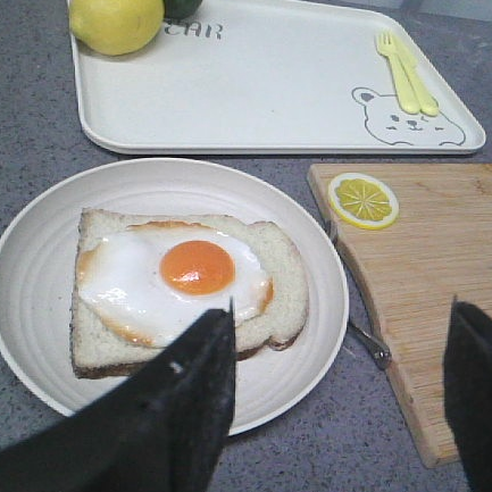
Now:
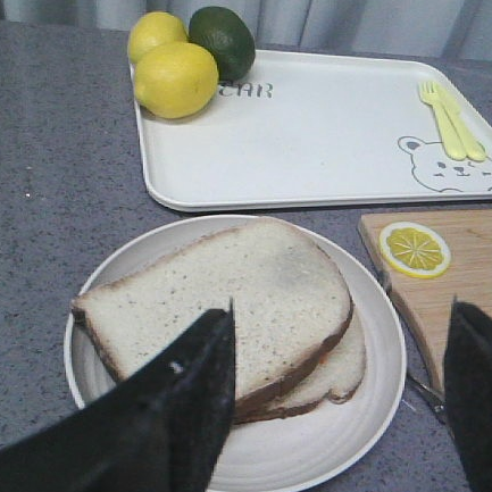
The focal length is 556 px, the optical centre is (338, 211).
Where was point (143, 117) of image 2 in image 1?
[80, 52]
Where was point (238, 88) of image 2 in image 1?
[185, 26]
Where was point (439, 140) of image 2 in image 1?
[393, 93]
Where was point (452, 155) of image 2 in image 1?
[406, 108]
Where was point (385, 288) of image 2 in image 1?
[332, 238]
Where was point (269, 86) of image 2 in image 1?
[219, 27]
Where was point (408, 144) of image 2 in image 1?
[362, 96]
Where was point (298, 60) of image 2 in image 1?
[250, 2]
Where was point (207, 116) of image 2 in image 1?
[150, 54]
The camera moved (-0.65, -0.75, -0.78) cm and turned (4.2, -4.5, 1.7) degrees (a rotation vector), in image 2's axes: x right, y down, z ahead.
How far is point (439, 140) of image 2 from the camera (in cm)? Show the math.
Match in image 1: (393, 93)
Lens distortion: small
With the camera's turn undone = (393, 93) rotated by (-4.2, 4.5, -1.7) degrees = (434, 132)
Shift in y = 132 - 140 = -8 px, too small to triangulate
Depth by eye ~ 60.2 cm
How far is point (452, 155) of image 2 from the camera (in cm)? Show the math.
Match in image 1: (406, 108)
Lens distortion: small
With the camera's turn undone = (406, 108) rotated by (-4.2, 4.5, -1.7) degrees = (447, 146)
Shift in y = 146 - 155 = -9 px, too small to triangulate
Depth by eye ~ 57.8 cm
